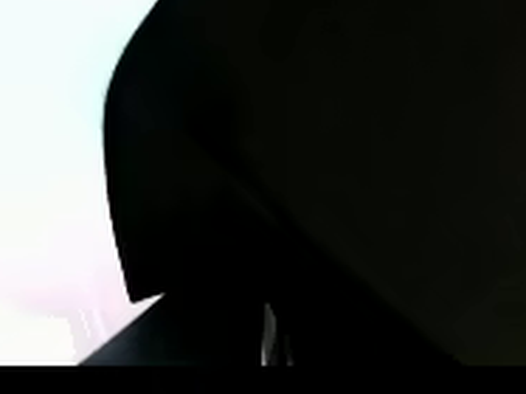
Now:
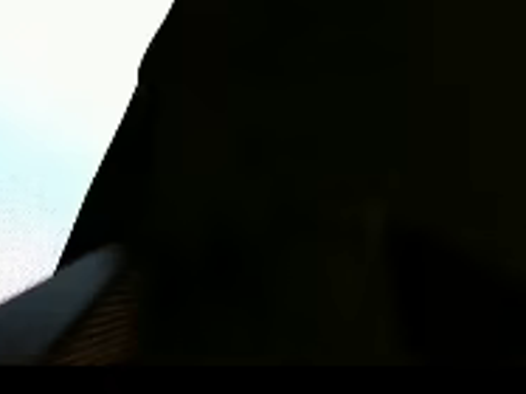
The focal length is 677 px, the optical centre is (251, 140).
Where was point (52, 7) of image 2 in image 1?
out of view
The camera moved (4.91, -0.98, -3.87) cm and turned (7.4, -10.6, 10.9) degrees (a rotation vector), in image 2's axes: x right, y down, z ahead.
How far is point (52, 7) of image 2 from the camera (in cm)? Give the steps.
Same point in image 1: out of view, so can't triangulate
Depth ≈ 16.4 cm
